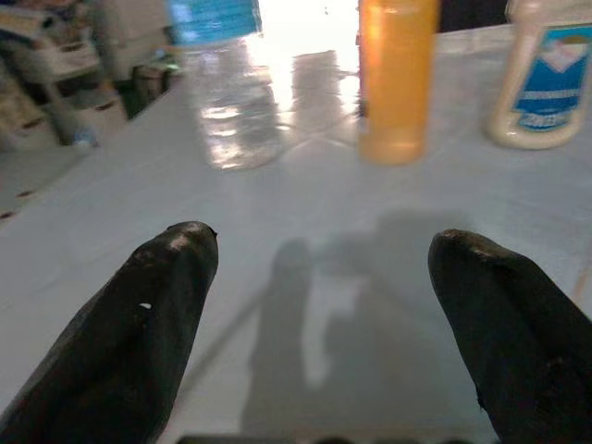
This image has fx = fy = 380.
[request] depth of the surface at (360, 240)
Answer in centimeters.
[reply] ~20.5 cm.
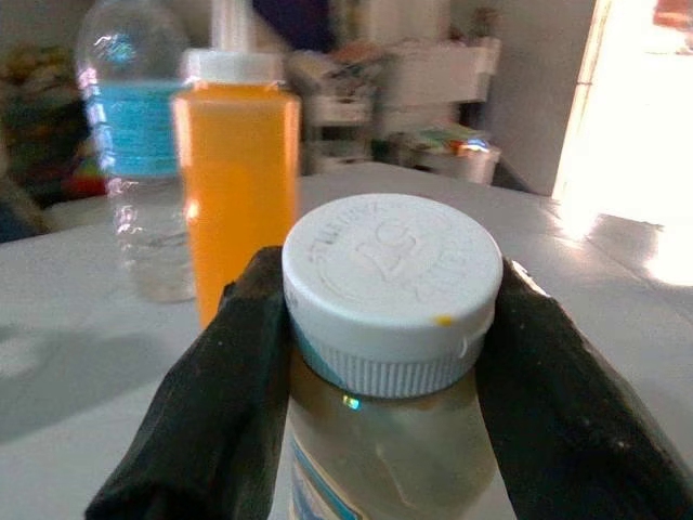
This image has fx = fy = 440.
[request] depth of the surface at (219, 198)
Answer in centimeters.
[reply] ~17.5 cm.
